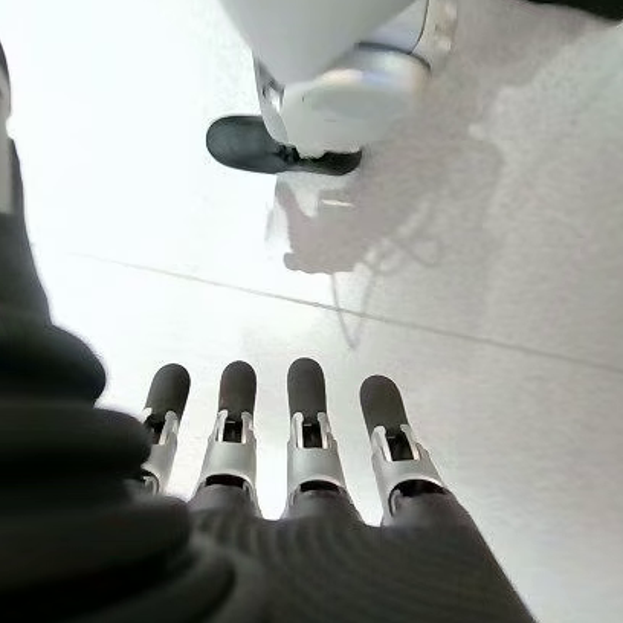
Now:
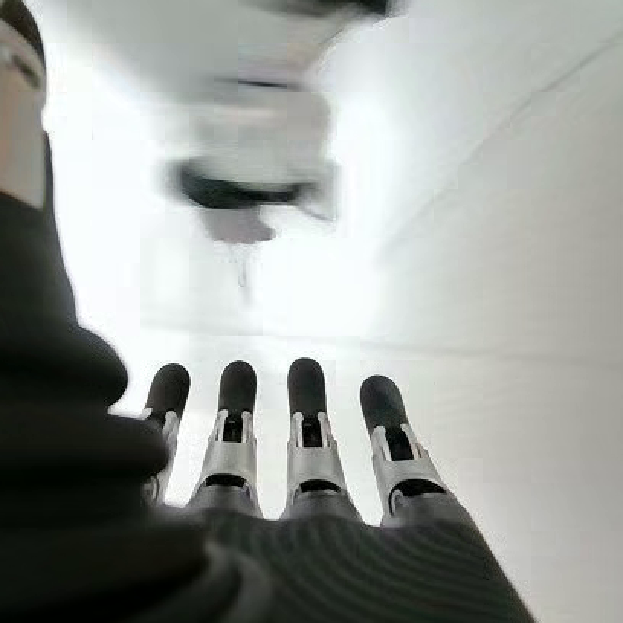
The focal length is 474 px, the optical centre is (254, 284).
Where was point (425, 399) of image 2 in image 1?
[225, 326]
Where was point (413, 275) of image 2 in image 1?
[226, 200]
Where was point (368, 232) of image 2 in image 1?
[185, 151]
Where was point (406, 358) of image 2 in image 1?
[211, 282]
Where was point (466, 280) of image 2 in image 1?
[280, 211]
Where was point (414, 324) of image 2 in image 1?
[223, 249]
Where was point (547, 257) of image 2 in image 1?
[363, 196]
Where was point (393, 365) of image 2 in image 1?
[197, 288]
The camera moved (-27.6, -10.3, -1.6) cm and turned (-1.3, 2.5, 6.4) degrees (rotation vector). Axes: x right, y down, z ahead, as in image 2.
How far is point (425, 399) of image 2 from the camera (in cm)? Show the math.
Match in image 1: (225, 326)
Lens distortion: small
Corrected for the turn = (225, 326) rotated by (1.3, -2.5, -6.4) degrees = (209, 319)
Shift in x = 209 - 425 = -216 px
Pixels from centre = 209 - 254 = -45 px
Depth = (focal length * move right - pixels from centre * move ahead) / shift = (474 * (-27.6) - (-45) * (-1.6)) / (-216) = (-13082.4 - 72) / (-216) = -13154.4 / (-216) = 60.9 cm
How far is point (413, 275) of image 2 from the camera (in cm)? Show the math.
Match in image 1: (226, 200)
Lens distortion: small
Corrected for the turn = (226, 200) rotated by (1.3, -2.5, -6.4) degrees = (195, 193)
Shift in x = 195 - 413 = -218 px
Pixels from centre = 195 - 254 = -59 px
Depth = (focal length * move right - pixels from centre * move ahead) / shift = (474 * (-27.6) - (-59) * (-1.6)) / (-218) = (-13082.4 - 94.4) / (-218) = -13176.8 / (-218) = 60.4 cm
